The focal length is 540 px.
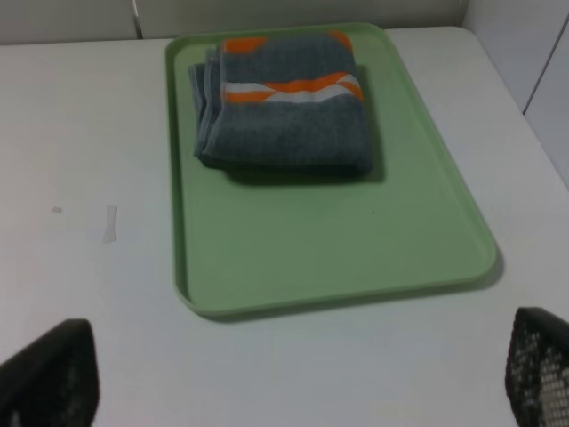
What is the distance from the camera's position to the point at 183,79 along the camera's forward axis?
574 mm

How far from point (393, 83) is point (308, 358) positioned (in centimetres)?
32.2

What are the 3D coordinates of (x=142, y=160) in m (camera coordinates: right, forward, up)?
(-0.133, 0.502, 0.050)

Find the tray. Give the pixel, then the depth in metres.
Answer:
(328, 258), 0.438 metres

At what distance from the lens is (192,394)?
0.371 m

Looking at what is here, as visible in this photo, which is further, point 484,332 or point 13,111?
point 13,111

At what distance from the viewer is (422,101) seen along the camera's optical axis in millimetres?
555

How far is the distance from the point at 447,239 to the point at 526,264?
0.064 metres

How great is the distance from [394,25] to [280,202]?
30.0 centimetres

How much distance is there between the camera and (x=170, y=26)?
601mm

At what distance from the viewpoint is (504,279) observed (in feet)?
1.416

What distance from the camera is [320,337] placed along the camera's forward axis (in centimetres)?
39.9

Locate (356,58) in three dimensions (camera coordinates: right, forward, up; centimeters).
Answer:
(7.7, 60.0, 17.2)

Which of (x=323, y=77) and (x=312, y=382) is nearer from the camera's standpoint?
(x=312, y=382)

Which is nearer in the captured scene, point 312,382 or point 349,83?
point 312,382

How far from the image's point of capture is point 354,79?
52.2 centimetres

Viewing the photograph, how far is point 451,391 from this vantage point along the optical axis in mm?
376

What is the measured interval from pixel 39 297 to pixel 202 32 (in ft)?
1.132
